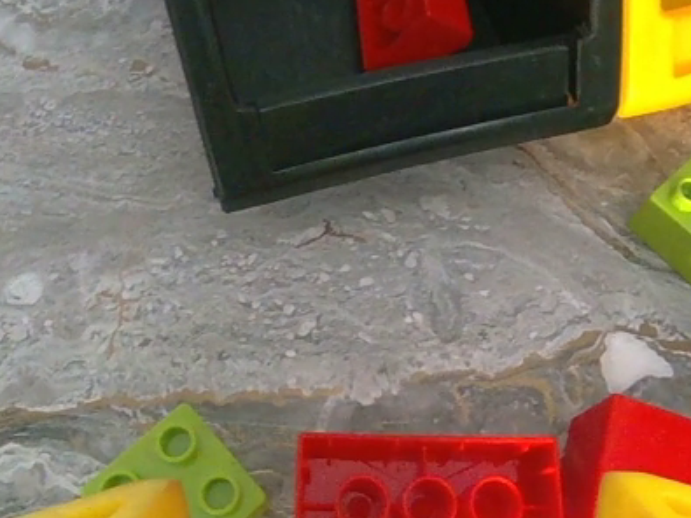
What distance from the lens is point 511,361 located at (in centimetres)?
20.0

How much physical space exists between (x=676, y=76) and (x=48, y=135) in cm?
19.7

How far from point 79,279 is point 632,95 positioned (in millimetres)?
172

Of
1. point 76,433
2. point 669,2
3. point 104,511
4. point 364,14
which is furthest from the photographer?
point 669,2

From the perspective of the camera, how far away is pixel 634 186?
0.23 meters

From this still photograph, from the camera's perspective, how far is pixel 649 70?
19.5 centimetres

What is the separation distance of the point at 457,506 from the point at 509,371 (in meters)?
0.05

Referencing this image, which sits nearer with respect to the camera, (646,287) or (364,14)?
(646,287)

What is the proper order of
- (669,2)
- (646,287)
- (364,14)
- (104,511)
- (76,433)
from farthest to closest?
(669,2)
(364,14)
(646,287)
(76,433)
(104,511)

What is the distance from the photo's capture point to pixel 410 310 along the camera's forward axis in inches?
8.07

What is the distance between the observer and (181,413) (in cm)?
17.1

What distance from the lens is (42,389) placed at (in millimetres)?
192

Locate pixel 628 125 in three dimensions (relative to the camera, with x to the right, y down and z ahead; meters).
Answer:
(0.100, -0.047, 0.237)

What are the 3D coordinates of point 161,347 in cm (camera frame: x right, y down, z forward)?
(-5.2, 2.5, 19.8)

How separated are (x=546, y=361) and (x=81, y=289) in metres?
0.14

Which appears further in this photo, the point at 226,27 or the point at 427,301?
the point at 226,27

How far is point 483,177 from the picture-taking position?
8.87 inches

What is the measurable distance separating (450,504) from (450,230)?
87mm

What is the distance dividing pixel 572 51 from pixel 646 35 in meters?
0.02

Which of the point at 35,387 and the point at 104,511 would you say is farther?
the point at 35,387

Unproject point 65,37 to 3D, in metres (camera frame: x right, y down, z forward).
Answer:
(-0.097, -0.077, 0.242)

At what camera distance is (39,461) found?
184 millimetres

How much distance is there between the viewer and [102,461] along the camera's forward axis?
0.18m
